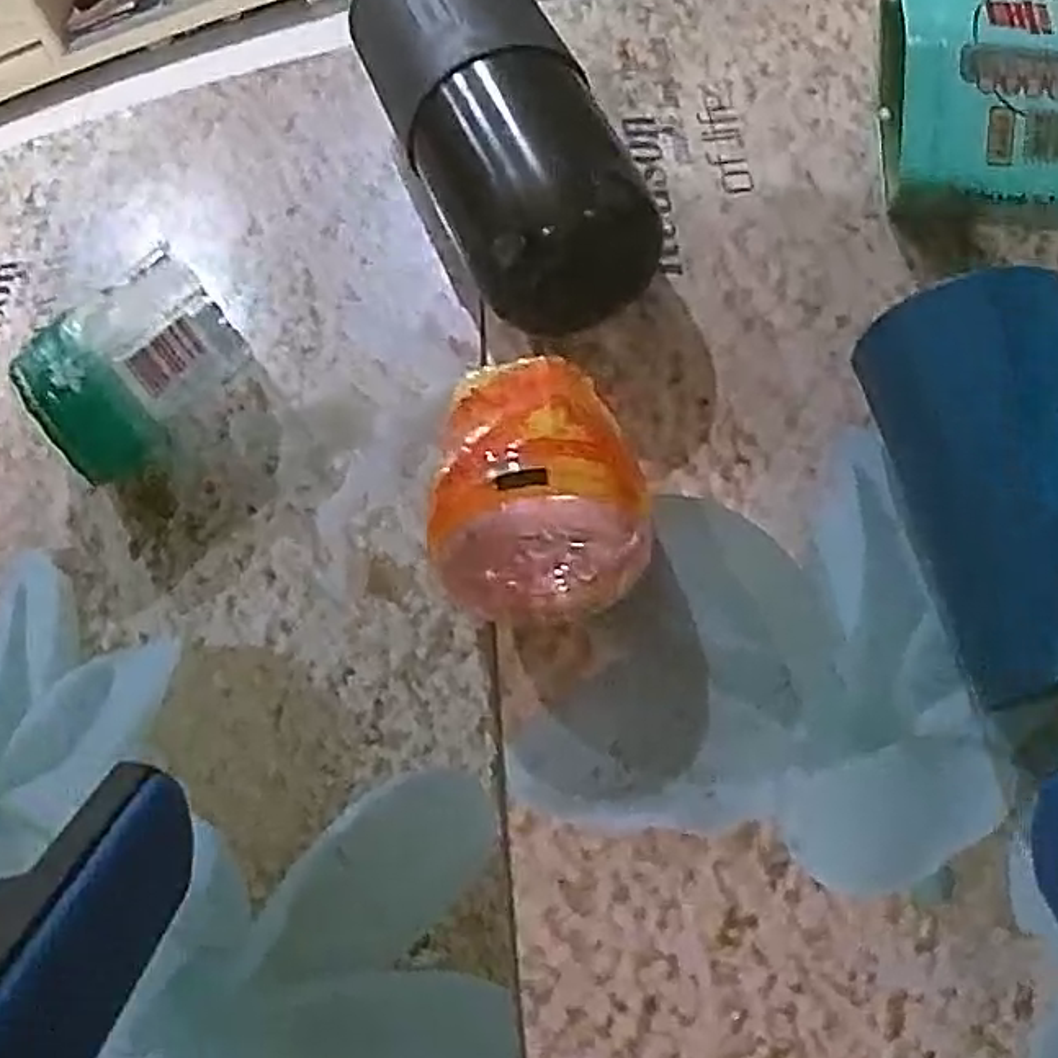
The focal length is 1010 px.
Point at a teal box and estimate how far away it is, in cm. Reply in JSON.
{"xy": [1021, 89], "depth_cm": 28.5}
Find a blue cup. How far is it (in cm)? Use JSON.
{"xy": [1013, 489], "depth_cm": 25.2}
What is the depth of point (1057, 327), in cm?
26.0
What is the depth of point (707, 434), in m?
0.336
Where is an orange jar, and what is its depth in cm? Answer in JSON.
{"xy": [538, 497], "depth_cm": 26.0}
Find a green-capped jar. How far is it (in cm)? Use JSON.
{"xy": [130, 383], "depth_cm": 31.6}
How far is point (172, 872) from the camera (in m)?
0.102
